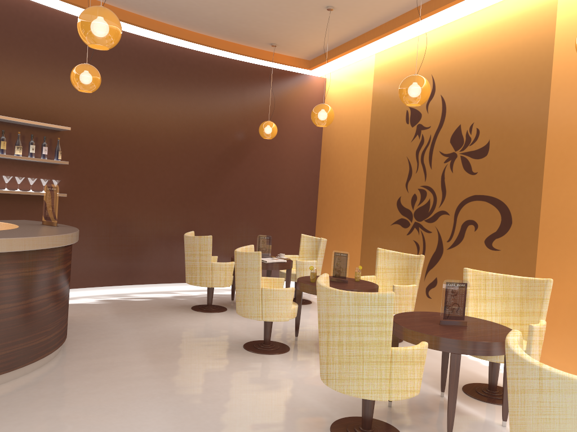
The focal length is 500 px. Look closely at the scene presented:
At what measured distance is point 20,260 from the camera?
3.74 meters

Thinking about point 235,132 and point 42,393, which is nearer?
point 42,393

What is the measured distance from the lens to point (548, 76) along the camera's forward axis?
4.91m

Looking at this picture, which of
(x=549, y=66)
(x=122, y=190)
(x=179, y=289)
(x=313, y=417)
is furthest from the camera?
(x=179, y=289)

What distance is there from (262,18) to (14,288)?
4.83m

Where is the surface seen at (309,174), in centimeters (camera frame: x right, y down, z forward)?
(38, -75, 899)

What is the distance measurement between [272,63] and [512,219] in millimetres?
5061

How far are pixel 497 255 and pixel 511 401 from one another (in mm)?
3707

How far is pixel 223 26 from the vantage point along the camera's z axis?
7.29 metres

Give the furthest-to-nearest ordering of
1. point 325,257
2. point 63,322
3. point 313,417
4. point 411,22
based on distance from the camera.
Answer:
point 325,257 → point 411,22 → point 63,322 → point 313,417

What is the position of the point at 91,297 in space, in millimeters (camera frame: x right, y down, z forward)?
(-2714, 1130, 6887)

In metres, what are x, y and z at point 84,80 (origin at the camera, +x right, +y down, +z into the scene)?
(-2.05, -1.37, 5.04)

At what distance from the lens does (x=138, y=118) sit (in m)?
7.40

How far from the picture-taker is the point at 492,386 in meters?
4.18

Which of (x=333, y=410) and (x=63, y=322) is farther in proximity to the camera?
(x=63, y=322)

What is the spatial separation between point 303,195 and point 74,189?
385 centimetres

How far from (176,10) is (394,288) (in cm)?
467

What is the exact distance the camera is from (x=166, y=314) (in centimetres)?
622

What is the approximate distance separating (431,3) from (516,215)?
2.68m

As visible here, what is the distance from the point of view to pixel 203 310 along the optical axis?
6.56 metres

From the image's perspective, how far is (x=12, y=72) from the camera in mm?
6127

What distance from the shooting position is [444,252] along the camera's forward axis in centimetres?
609

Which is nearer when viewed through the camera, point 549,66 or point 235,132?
point 549,66
